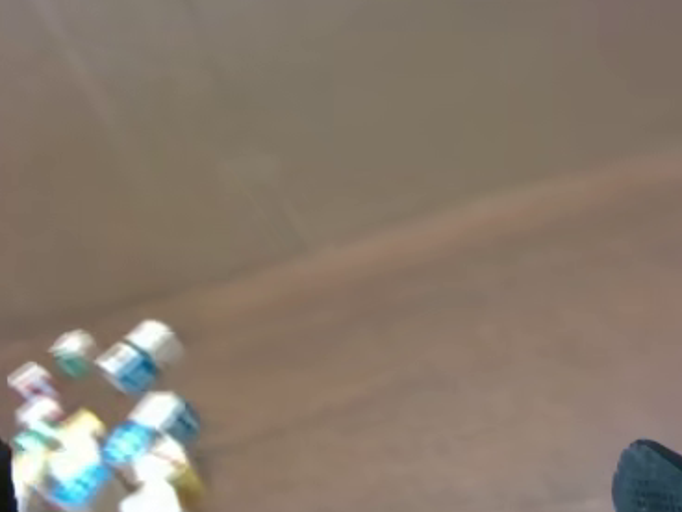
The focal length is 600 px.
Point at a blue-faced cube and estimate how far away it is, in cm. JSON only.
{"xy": [167, 414], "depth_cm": 44.6}
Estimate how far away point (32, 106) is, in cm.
63.0
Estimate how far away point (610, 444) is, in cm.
31.7
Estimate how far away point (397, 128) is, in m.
0.596
